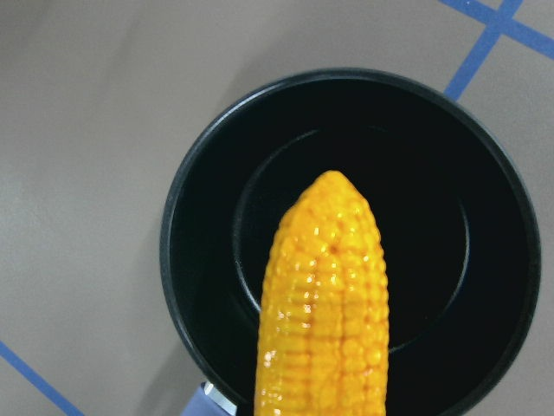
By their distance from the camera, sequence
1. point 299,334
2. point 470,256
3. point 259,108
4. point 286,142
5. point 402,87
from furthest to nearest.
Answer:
1. point 286,142
2. point 470,256
3. point 259,108
4. point 402,87
5. point 299,334

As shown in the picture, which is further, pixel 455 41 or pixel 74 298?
pixel 74 298

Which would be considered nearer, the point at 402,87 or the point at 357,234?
the point at 357,234

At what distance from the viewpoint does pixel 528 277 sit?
0.556 feet

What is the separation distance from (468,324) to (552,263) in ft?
0.228

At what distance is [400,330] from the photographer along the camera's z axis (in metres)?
0.258

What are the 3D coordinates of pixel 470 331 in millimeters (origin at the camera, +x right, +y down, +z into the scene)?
(105, 68, 216)

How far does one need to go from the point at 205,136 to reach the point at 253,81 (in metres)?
0.104

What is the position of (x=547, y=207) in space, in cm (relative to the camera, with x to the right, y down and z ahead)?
(16.3, 0.1, 24.0)

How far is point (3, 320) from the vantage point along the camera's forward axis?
0.340 meters

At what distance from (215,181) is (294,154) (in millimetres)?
62

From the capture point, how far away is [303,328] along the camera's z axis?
126 millimetres

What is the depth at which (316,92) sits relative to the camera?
200mm

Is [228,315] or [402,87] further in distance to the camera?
[228,315]

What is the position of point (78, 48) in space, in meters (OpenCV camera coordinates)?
(-0.157, -0.124, 0.315)

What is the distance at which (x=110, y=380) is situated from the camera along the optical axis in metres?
0.316

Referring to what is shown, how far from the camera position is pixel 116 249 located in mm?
311

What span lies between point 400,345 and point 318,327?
0.155 m

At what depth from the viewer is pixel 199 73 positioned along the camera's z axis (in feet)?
0.955

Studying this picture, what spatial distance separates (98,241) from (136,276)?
4.3 centimetres

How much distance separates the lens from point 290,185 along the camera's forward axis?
27.4cm

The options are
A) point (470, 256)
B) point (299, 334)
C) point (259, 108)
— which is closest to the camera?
point (299, 334)

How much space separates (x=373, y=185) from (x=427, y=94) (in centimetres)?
9.5
